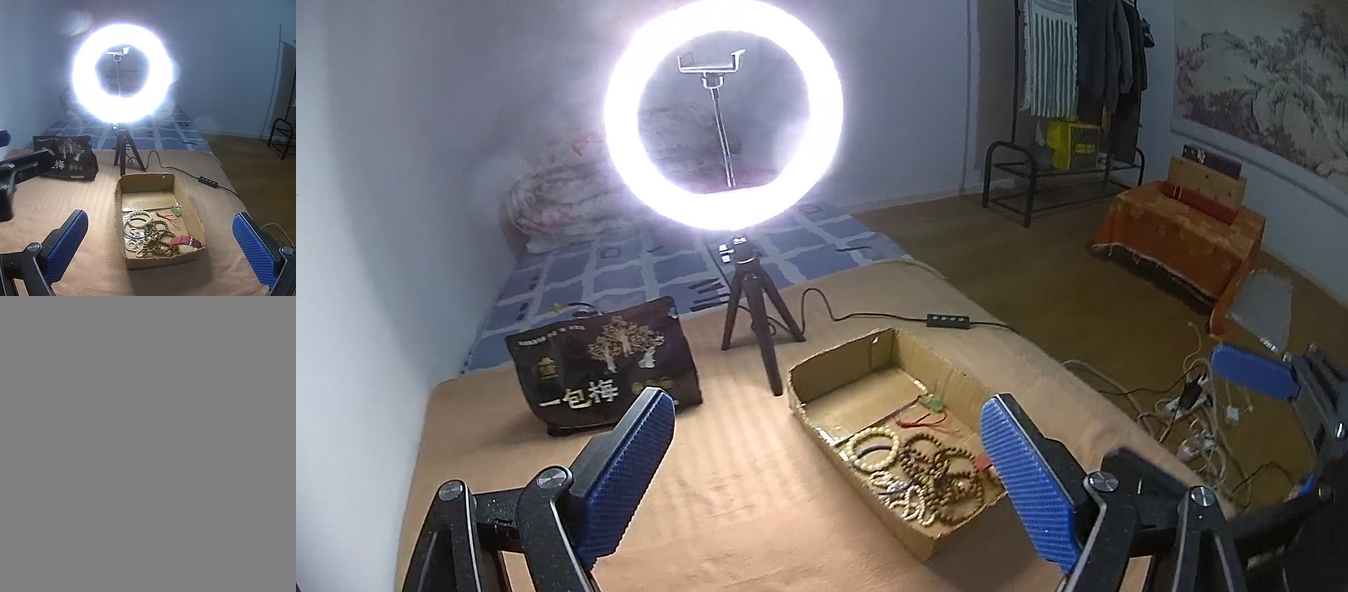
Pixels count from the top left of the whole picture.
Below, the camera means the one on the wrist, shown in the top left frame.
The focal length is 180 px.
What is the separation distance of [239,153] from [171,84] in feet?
3.15

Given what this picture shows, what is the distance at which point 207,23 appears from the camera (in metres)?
1.37

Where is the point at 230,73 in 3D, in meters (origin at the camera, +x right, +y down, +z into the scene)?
(0.862, -0.812, 1.610)

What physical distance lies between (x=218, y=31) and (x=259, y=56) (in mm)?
561

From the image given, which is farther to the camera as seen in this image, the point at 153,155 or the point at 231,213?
the point at 153,155

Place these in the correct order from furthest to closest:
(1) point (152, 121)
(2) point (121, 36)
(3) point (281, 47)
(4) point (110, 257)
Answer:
1. (3) point (281, 47)
2. (1) point (152, 121)
3. (2) point (121, 36)
4. (4) point (110, 257)

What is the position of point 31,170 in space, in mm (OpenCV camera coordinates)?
(-85, 15, 105)

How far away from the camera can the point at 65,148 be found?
0.53 m

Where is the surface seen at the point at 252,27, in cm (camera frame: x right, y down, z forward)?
(111.3, -136.9, 133.1)

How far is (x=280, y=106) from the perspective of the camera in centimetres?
172.5

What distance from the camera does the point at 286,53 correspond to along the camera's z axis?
140.5 centimetres

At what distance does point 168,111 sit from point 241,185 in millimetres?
849

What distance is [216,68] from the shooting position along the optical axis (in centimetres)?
159.1

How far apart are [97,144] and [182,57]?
4.235 feet

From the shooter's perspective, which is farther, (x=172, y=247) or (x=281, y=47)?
(x=281, y=47)

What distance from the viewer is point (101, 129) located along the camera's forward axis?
1.02 metres

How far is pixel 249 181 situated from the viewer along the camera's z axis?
1133 millimetres

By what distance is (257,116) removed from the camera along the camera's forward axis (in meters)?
1.81

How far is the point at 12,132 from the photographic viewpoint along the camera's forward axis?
2.268 feet

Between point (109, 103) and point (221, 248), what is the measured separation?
48.9 centimetres

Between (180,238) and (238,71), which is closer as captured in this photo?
(180,238)

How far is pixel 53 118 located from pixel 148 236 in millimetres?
1121

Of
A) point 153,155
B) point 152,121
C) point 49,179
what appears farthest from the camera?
point 152,121
